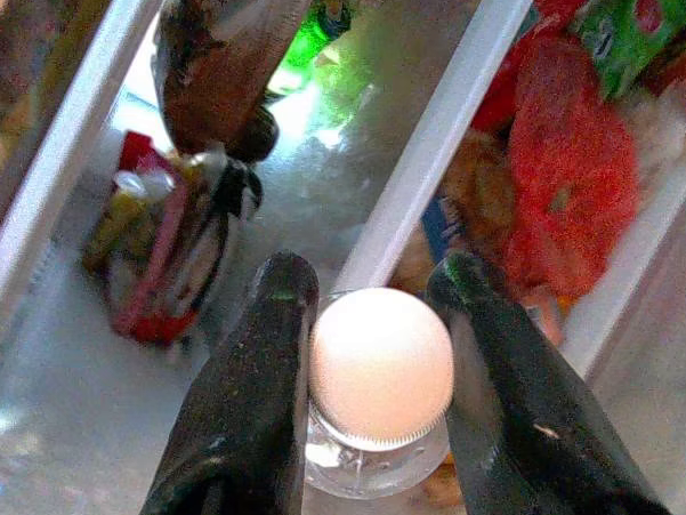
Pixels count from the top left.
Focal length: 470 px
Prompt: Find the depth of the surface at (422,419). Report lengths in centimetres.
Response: Approx. 7.5 cm

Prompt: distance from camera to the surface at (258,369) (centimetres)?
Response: Approx. 6.4 cm

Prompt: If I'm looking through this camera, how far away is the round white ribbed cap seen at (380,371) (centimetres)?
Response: Approx. 7.5 cm

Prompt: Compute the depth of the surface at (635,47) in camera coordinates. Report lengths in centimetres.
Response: Approx. 31.7 cm

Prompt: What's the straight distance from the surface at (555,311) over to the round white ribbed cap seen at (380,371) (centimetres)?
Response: Approx. 34.6 cm

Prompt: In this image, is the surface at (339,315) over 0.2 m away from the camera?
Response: Nope

